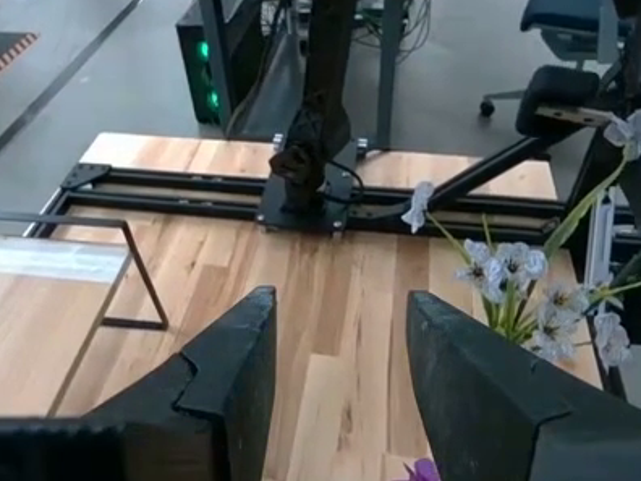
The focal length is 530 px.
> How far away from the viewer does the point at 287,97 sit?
roughly 2.42 m
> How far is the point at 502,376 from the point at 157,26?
roughly 3.46 m
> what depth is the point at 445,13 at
roughly 3.10 m
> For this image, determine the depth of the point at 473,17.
roughly 3.06 m
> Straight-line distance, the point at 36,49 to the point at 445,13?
roughly 2.42 m
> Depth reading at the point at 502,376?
roughly 0.07 m
